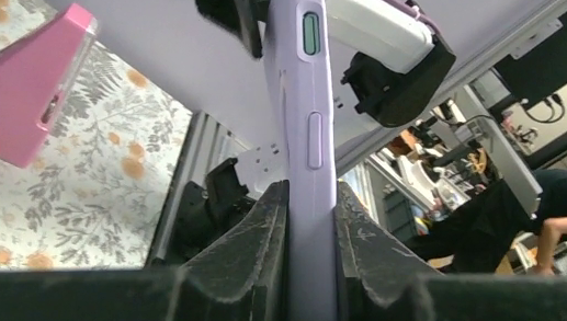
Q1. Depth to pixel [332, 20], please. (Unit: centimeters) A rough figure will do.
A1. 42cm

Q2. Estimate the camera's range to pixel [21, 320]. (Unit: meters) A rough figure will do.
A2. 0.03m

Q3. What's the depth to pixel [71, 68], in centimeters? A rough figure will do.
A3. 53cm

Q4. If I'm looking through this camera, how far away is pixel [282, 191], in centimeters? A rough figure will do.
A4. 13cm

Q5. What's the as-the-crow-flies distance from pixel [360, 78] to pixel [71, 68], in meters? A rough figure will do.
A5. 0.33m

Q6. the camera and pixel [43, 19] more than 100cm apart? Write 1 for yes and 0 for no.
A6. 0

